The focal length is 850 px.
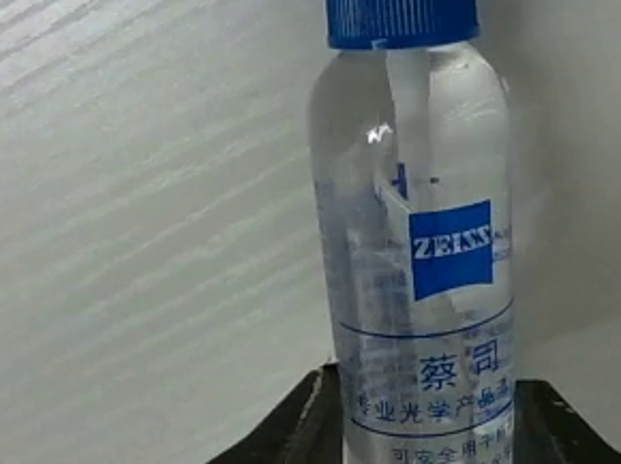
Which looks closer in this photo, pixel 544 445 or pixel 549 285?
pixel 544 445

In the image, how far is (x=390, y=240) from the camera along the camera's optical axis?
125 mm

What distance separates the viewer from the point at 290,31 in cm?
14.7

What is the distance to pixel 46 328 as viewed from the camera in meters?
0.174

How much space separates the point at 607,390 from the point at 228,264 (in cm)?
7.6

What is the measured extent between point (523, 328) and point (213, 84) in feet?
0.235

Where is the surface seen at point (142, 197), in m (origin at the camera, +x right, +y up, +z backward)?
(-0.030, 0.006, -0.161)

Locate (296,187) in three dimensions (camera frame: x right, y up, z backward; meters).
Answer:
(-0.002, 0.008, -0.155)

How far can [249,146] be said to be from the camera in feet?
0.507

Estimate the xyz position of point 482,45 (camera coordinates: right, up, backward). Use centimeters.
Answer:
(2.9, 3.1, -14.1)

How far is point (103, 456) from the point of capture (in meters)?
0.182

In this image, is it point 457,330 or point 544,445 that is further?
point 457,330

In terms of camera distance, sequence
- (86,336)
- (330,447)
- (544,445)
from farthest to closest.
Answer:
(86,336)
(330,447)
(544,445)

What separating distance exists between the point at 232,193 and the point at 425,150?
0.156 feet

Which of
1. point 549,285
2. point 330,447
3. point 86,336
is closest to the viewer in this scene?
point 330,447

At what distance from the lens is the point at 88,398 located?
7.00 inches

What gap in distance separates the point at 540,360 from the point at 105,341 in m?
0.085

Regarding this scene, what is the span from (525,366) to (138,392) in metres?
0.078

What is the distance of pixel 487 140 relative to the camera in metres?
0.123

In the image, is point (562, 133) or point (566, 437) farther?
point (562, 133)

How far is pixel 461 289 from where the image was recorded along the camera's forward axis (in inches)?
4.94

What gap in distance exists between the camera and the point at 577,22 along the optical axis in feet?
0.450

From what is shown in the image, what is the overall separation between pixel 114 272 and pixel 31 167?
0.024 m
